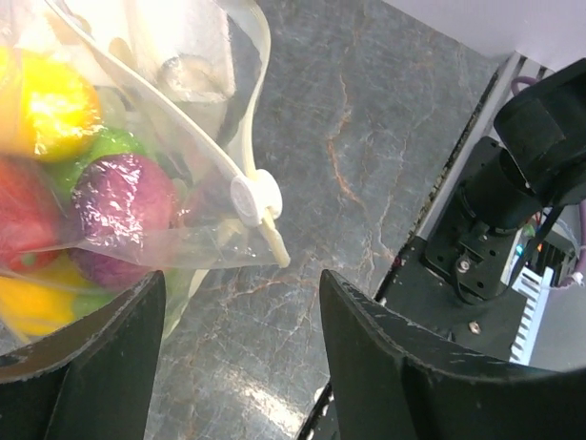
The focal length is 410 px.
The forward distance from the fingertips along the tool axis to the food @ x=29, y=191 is 6.5 centimeters.
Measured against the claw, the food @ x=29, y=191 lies left.
